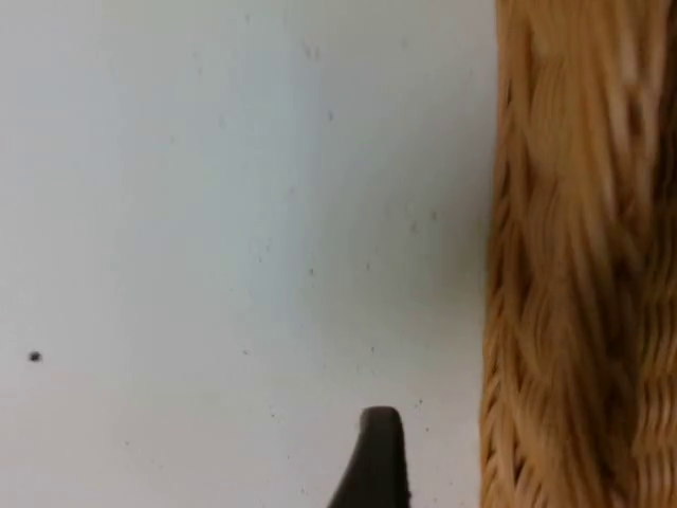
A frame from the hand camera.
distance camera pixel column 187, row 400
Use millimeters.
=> It's about 155 mm away.
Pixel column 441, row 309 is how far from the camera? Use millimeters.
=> Around 176 mm.
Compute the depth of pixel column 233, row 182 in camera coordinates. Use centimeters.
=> I'd say 15.1 cm.
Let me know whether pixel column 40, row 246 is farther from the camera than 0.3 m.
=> No
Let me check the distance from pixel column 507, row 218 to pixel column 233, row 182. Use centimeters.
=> It's about 6.7 cm.
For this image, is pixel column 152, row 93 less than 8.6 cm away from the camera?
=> No
